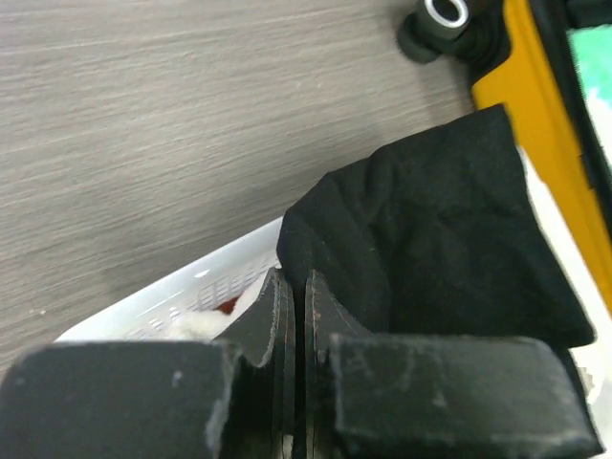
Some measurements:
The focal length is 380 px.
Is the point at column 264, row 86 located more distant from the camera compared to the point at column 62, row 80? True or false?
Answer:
true
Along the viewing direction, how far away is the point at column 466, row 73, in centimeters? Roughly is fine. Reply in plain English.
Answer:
Somewhere near 42 centimetres.
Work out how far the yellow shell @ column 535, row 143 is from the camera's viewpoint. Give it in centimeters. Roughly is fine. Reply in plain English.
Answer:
35 centimetres.
